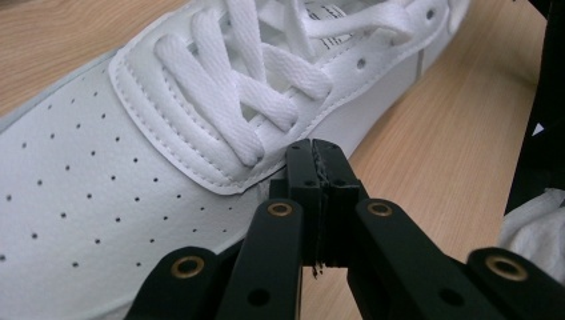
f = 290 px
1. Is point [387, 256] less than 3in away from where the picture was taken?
Yes.
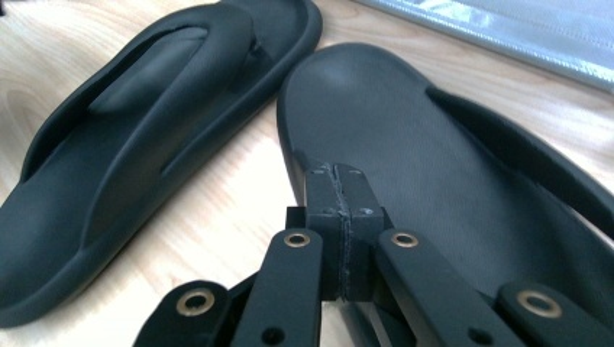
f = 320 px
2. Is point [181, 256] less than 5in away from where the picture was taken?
No.
